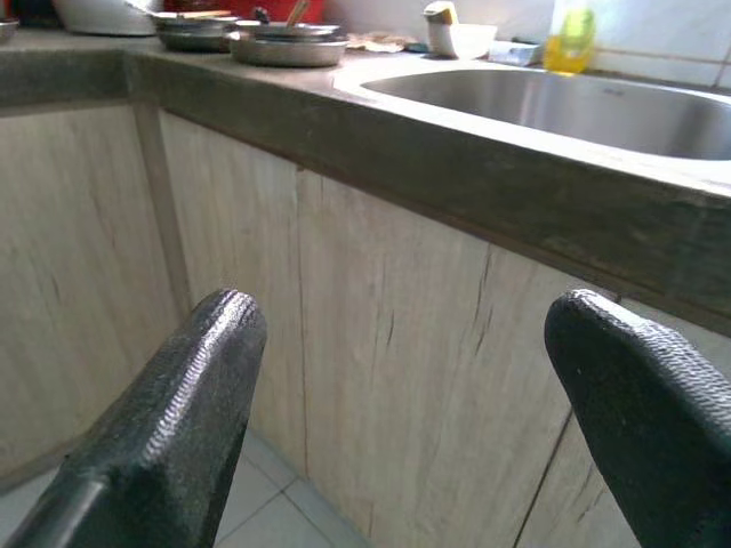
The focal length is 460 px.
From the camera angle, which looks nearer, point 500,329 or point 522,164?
point 522,164

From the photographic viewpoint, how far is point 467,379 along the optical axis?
48.5 cm

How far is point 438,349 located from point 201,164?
1.619ft

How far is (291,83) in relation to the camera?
1.679ft

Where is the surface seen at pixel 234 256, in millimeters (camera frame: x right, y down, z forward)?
(-220, -18, 780)

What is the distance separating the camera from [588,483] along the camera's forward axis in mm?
423

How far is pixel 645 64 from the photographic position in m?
0.730

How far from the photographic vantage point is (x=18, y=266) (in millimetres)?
768

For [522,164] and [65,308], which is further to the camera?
[65,308]

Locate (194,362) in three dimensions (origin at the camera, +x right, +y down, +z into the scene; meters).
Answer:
(-0.025, 0.014, 0.068)

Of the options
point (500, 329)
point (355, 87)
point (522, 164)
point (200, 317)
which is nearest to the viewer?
point (200, 317)

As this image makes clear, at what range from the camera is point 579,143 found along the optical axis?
0.351 m

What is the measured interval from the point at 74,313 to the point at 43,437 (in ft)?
0.902

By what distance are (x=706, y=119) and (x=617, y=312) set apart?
71.5cm

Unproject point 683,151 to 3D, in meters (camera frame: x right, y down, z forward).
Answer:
(0.448, -0.163, 0.651)

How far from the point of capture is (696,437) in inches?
2.42

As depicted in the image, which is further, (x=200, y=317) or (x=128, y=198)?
(x=128, y=198)

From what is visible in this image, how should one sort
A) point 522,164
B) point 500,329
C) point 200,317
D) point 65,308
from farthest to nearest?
point 65,308 > point 500,329 > point 522,164 > point 200,317

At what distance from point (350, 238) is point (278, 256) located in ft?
0.570

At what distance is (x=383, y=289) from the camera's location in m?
0.533

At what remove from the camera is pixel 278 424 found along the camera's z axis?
90.1cm

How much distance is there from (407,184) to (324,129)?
4.69 inches

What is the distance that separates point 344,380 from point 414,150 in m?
0.376
